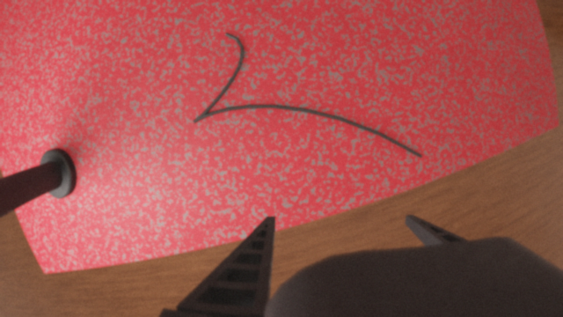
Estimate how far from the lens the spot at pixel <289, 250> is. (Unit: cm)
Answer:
108.9 cm.
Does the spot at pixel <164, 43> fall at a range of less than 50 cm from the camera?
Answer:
Yes.
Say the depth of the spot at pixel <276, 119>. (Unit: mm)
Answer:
372 mm.
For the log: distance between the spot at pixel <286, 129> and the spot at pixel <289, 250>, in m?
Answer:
0.832 m.
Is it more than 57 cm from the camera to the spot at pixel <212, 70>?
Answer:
No.
